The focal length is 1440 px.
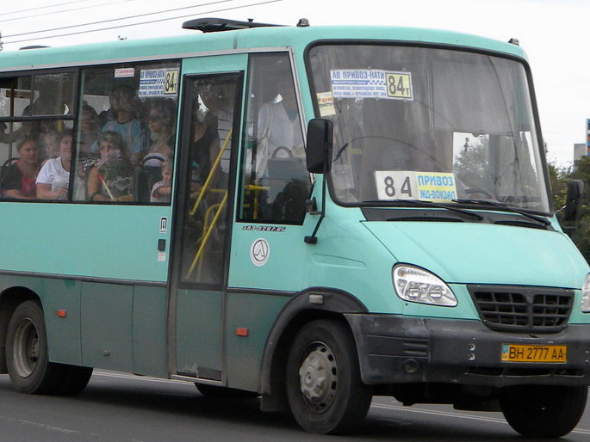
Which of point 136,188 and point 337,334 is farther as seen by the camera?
point 136,188

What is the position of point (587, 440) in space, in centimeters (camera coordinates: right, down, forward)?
(212, 159, 1051)

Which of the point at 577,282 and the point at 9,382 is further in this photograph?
the point at 9,382

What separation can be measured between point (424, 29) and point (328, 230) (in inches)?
69.5

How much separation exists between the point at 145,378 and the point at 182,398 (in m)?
2.66

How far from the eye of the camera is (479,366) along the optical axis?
30.8 ft

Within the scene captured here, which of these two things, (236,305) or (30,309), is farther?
(30,309)

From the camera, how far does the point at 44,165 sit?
42.3 feet

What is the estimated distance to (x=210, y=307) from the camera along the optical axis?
10901 millimetres

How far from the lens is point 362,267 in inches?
379

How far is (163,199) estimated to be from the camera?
11.5 m

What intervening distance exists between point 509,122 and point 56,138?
425 cm

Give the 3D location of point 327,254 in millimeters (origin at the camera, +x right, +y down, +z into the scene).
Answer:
(226, 229, 9942)

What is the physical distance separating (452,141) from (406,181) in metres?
0.54

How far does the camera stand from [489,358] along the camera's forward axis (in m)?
9.36

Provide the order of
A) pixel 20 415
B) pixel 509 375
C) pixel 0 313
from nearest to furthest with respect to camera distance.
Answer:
pixel 509 375, pixel 20 415, pixel 0 313

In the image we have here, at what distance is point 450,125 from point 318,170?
1.17 metres

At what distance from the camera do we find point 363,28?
34.3 ft

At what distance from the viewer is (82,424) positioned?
35.2 feet

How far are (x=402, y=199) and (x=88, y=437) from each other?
8.91 feet

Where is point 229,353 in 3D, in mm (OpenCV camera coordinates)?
(-486, 986, 10680)

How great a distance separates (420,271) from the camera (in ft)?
30.9

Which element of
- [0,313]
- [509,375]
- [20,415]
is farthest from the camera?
[0,313]
